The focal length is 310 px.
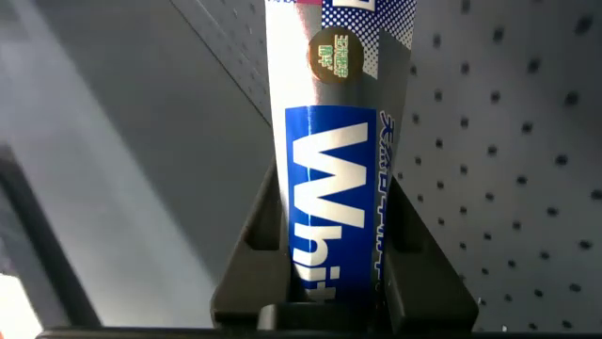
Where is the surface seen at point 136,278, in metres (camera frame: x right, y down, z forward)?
(-0.147, 0.096, 0.270)

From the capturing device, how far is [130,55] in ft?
1.28

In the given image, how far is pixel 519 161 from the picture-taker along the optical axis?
0.752 ft

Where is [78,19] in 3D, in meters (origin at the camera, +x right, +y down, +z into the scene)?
(-0.291, -0.194, 0.395)

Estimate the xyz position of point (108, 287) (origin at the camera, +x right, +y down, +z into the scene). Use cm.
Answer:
(-16.5, 10.0, 25.9)

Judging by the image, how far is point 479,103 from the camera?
0.776 ft

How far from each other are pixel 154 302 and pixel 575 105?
1.126 ft

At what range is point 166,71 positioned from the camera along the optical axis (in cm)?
39.7

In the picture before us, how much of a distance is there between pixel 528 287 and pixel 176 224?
0.32 meters

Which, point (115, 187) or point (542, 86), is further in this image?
point (115, 187)

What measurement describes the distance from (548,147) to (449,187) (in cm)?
8.1

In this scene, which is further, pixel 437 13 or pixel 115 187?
pixel 115 187

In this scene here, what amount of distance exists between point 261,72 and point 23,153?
0.26m

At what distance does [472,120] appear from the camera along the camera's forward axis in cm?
24.4

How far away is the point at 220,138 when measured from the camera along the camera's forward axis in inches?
14.92

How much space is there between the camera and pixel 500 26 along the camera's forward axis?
210 mm

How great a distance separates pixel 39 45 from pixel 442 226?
48.5 centimetres

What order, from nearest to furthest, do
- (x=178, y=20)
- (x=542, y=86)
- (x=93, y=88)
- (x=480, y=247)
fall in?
(x=542, y=86), (x=480, y=247), (x=93, y=88), (x=178, y=20)

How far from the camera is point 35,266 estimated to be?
22.9 centimetres

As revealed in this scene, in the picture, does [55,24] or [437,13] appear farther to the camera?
[55,24]

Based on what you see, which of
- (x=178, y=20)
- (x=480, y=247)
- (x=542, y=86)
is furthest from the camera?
(x=178, y=20)

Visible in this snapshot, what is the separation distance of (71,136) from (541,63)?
412mm

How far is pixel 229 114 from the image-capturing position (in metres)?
0.40
